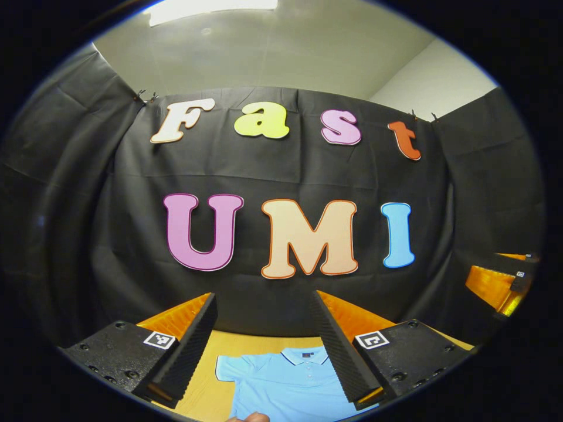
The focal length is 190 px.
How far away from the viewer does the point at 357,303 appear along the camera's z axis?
575mm

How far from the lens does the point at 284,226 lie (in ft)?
2.018

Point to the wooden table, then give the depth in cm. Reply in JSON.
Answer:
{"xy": [254, 341], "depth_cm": 52.0}

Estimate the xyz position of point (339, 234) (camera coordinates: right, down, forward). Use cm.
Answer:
(19.9, 9.1, 61.6)

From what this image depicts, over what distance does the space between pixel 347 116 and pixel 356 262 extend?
0.766 metres

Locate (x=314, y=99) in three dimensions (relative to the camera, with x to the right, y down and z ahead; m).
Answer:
(0.191, -0.679, 0.830)

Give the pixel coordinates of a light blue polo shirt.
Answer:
[281,384]

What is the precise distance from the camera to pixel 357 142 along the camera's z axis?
73.9cm

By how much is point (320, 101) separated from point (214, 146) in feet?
2.016

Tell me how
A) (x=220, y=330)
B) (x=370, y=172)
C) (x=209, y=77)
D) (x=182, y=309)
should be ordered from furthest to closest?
1. (x=209, y=77)
2. (x=370, y=172)
3. (x=220, y=330)
4. (x=182, y=309)

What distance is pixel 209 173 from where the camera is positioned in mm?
662

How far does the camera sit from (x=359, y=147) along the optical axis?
2.395ft

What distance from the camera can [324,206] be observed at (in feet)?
2.121

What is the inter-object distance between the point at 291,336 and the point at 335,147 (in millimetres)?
887

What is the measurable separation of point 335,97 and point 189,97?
863mm

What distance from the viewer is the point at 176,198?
0.617 m

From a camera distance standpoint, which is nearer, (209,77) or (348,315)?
(348,315)

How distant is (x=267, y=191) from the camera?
65.3 cm

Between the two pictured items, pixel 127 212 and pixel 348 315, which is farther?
pixel 127 212
